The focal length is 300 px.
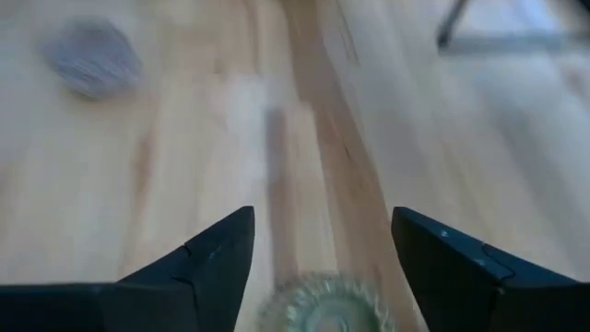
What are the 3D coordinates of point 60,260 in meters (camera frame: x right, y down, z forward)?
(-0.155, 0.060, 0.192)

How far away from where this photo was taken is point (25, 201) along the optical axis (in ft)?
0.691

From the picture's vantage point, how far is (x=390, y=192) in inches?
9.14

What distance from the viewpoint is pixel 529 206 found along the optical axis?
23.3 centimetres

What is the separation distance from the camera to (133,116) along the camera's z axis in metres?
0.254

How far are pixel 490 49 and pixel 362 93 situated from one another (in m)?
0.168

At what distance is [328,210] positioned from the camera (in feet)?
0.726

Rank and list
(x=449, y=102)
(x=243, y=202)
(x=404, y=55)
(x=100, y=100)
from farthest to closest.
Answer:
(x=404, y=55), (x=449, y=102), (x=100, y=100), (x=243, y=202)

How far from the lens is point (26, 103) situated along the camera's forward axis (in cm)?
25.4

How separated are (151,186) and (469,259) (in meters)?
0.215

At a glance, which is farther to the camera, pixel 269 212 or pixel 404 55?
pixel 404 55

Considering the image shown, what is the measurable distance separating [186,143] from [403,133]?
18.3cm

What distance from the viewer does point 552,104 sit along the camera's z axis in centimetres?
29.1

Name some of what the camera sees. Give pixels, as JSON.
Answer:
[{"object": "clear-greenish holder", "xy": [322, 309]}]

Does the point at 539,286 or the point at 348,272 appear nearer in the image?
the point at 539,286

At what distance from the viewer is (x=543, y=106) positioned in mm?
288

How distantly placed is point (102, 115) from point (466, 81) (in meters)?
0.340

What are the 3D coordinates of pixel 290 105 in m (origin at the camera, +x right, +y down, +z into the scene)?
(-0.009, -0.056, 0.271)
